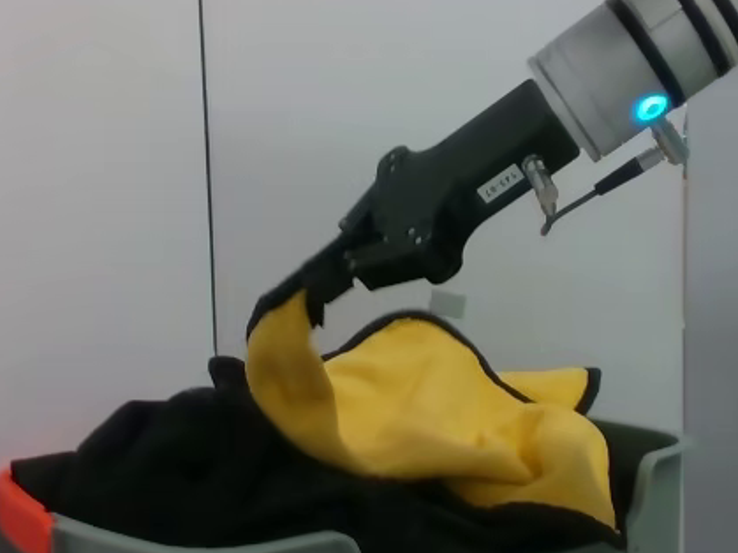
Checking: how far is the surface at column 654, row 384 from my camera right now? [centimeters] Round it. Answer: 89 centimeters.
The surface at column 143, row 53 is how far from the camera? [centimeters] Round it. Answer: 78 centimeters.
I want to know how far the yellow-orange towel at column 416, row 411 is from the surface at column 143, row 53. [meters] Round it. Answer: 0.36 meters.
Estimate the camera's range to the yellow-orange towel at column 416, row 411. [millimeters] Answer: 587 millimeters.
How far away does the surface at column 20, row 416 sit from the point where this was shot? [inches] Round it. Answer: 25 inches.
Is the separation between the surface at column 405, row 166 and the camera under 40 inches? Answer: Yes.
